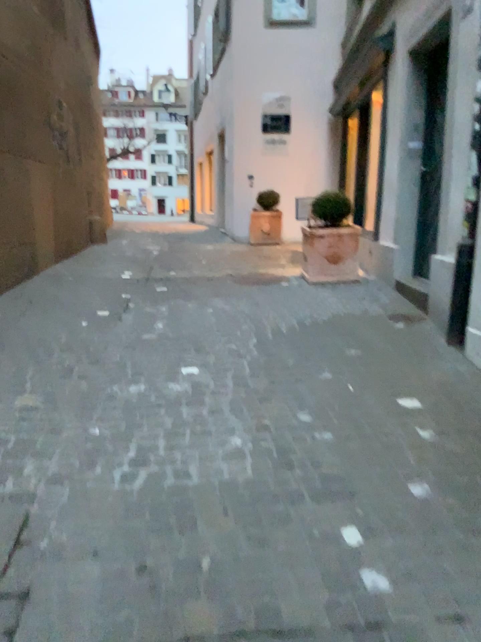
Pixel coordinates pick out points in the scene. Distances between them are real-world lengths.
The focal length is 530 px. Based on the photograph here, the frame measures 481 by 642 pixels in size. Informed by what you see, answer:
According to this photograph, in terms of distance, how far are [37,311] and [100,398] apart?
1.77 metres

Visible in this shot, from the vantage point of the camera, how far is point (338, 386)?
2.91 meters

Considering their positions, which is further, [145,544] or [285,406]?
[285,406]

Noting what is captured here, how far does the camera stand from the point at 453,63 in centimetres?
351

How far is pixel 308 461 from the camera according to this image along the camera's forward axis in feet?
7.18

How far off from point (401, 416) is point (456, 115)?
2151 millimetres

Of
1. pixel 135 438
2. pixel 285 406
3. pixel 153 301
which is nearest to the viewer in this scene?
pixel 135 438

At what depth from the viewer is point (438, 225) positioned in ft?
12.7

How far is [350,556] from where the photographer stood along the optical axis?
165cm

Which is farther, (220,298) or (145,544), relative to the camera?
(220,298)

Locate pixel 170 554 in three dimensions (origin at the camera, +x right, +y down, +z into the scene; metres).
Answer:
(-0.22, 0.76, 1.68)

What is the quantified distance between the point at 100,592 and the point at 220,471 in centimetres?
71

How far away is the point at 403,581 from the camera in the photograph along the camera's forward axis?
1551 millimetres

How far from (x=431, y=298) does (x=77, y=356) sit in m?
2.51

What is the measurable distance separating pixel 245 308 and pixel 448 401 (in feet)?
6.36

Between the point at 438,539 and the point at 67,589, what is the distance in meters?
1.18

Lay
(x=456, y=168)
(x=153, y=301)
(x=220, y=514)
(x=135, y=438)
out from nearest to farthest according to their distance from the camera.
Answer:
(x=220, y=514), (x=135, y=438), (x=456, y=168), (x=153, y=301)

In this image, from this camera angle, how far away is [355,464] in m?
2.17

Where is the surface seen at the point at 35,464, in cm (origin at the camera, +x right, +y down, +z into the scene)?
(-85, 62, 219)

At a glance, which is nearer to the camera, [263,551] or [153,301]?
[263,551]

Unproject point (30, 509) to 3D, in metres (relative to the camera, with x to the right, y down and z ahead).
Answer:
(-0.76, 0.71, 1.91)

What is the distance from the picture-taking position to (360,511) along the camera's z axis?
1871 millimetres

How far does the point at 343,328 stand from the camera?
3.80 meters
